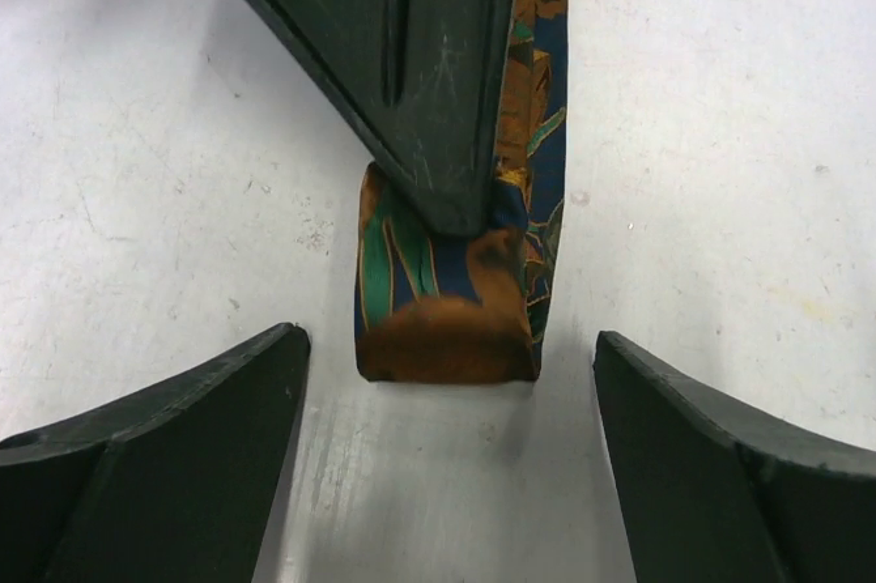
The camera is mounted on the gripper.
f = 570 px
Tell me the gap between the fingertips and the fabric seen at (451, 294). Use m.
0.025 m
